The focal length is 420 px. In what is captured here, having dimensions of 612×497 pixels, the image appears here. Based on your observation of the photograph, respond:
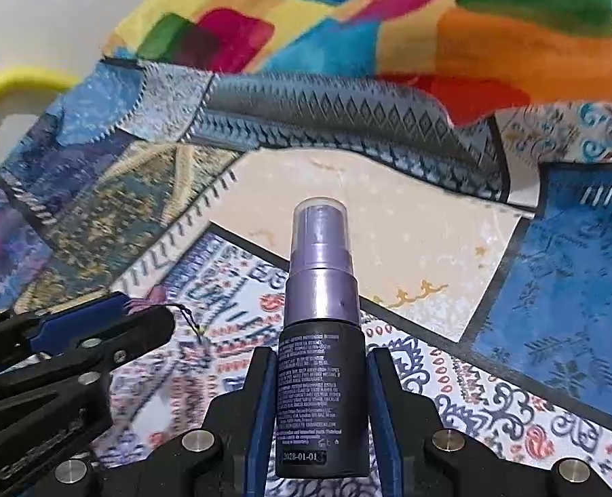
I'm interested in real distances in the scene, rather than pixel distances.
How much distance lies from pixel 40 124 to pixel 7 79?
577mm

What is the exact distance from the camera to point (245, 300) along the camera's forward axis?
0.824 ft

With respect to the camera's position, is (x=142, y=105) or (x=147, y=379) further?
(x=142, y=105)

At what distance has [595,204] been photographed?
0.250 meters

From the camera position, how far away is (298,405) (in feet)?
0.331

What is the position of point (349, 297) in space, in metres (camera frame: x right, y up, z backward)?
(0.012, -0.014, -0.120)

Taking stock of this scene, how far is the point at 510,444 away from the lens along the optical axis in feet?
0.526

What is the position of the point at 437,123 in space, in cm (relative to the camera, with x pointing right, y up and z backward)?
(10.6, 10.2, -31.8)

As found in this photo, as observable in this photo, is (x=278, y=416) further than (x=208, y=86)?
No

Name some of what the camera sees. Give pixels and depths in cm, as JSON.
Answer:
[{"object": "small dark spray bottle", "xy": [320, 352], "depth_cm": 10.7}]

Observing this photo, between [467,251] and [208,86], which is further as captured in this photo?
[208,86]

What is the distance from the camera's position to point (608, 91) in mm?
232

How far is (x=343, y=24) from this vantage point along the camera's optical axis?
413 millimetres

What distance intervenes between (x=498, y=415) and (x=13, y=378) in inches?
7.84

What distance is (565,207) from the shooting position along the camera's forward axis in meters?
0.267

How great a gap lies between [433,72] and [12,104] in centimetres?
118.6

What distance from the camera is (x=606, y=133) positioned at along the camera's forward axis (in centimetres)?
23.4

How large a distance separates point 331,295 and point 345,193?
0.174m
